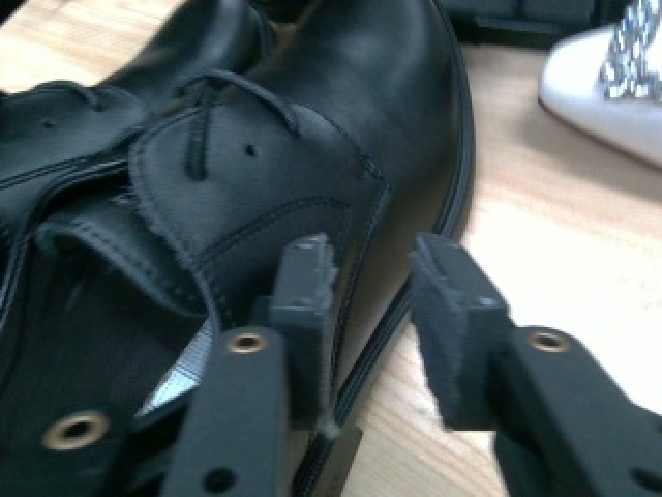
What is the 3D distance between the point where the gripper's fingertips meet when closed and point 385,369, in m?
0.065

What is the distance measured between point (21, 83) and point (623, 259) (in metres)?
0.459

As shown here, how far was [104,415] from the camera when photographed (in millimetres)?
60

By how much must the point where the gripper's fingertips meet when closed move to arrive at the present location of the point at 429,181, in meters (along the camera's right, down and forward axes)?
(0.026, -0.031, 0.049)

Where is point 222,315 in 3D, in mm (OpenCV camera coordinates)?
(-20, 12, 81)

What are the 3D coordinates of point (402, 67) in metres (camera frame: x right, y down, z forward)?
(0.026, -0.066, 0.164)

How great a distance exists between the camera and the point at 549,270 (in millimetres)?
162

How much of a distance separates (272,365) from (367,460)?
0.106 meters

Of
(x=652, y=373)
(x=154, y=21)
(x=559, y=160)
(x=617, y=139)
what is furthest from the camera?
(x=154, y=21)

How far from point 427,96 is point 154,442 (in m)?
0.147

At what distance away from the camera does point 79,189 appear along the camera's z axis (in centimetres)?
10.5

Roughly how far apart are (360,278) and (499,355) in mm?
54

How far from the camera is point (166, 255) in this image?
0.275 ft

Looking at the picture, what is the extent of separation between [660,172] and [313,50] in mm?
135

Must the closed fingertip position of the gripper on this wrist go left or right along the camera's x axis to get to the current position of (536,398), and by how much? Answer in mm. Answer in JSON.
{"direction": "right", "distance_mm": 18}

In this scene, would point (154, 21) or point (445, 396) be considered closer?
point (445, 396)

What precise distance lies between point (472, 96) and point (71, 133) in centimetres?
17.0

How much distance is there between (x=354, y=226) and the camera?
117 mm

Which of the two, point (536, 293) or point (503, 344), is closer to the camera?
point (503, 344)

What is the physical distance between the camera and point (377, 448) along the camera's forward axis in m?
0.153

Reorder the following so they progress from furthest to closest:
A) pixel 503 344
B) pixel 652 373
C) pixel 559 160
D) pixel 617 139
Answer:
pixel 559 160 → pixel 617 139 → pixel 652 373 → pixel 503 344

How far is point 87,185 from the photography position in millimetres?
104

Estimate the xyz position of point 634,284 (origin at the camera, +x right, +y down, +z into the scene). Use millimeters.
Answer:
(102, 12, 150)

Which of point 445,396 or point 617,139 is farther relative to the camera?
point 617,139

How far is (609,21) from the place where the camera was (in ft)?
0.615

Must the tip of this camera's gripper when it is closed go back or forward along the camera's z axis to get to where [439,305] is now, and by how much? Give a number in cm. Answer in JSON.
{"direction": "back", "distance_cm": 2.9}

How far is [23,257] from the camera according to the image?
117 millimetres
